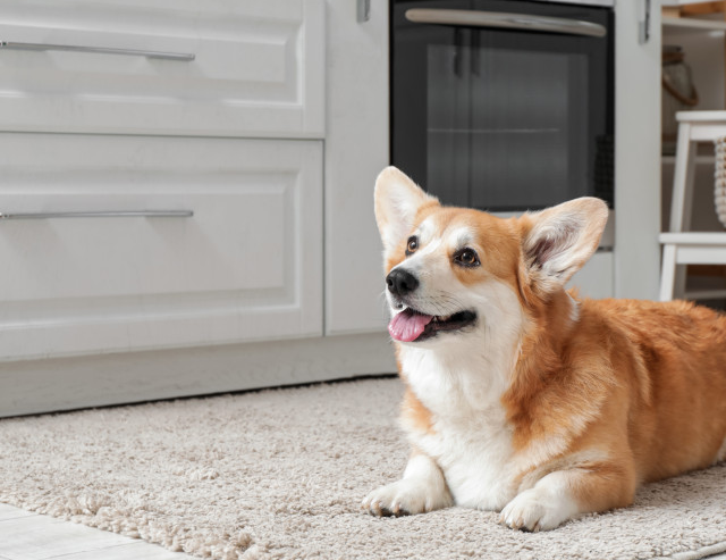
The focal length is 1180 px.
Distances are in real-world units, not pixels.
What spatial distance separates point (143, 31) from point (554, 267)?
4.15ft

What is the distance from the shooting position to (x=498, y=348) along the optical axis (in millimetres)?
1616

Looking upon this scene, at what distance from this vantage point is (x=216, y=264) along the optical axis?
2.64 m

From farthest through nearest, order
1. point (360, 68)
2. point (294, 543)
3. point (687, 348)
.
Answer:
point (360, 68), point (687, 348), point (294, 543)

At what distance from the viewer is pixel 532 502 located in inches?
60.0

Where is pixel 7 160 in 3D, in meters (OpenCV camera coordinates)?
(-0.71, -0.24, 2.36)

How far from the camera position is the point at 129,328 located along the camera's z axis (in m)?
2.53

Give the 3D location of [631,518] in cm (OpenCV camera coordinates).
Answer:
(35, 32, 156)

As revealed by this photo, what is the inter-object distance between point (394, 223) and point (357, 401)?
838 mm

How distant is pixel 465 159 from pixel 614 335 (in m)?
1.36

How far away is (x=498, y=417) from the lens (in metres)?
1.63

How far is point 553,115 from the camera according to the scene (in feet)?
10.5

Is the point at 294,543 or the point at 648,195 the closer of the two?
the point at 294,543

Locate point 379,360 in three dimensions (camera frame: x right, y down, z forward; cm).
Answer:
(4, 20, 300)

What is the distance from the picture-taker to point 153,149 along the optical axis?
2.54 meters

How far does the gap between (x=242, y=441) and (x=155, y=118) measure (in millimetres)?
773

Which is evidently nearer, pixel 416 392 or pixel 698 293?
pixel 416 392

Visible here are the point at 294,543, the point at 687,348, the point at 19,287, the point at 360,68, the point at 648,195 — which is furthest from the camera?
the point at 648,195

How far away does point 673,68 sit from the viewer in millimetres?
4114

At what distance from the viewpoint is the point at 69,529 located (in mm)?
1584

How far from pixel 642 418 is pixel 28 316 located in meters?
1.28

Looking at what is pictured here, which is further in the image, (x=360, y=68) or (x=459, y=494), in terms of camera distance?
(x=360, y=68)

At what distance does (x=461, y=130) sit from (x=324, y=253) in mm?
520
